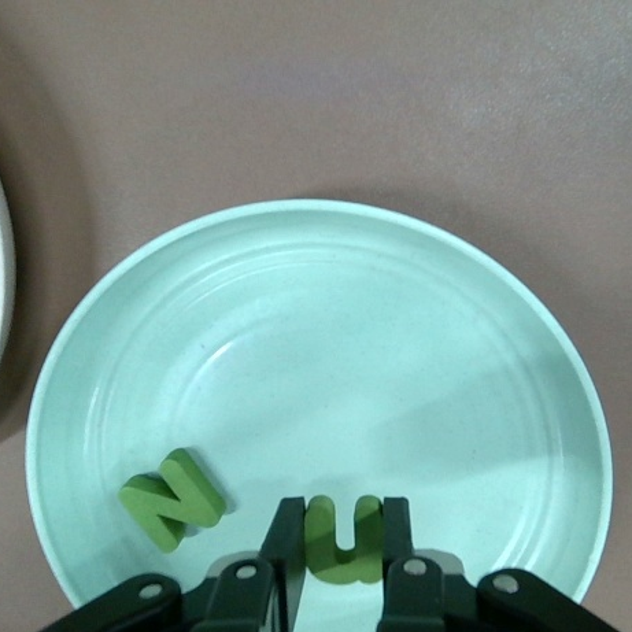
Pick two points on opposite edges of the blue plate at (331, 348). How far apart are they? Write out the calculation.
Actual size ≈ 18.4 cm
Edges: (32, 403), (596, 398)
Size in pixels = sqrt((596 - 32)^2 + (403 - 398)^2) = 564 px
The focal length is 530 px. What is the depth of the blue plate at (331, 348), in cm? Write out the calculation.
Depth = focal length * actual size / size in pixels = 530 * 18.4 / 564 = 17.3 cm
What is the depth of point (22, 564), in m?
0.222
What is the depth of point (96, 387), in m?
0.187
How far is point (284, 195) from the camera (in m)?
0.186
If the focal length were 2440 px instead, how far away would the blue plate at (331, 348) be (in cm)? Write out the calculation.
Depth = focal length * actual size / size in pixels = 2440 * 18.4 / 564 = 79.6 cm
